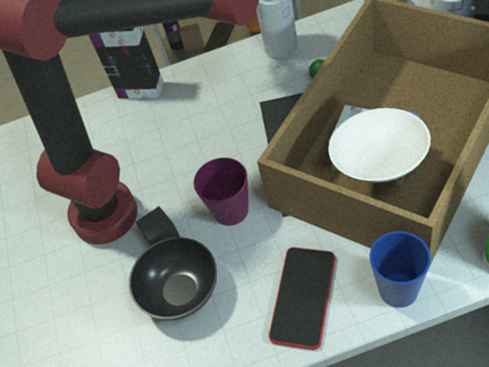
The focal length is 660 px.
3D distance between the bowl at (173,278) and the box at (128,63): 400 mm
direct distance the spot at (127,212)–the cup at (399,266): 423 mm
the spot at (19,273) z distance from camera: 1046 mm
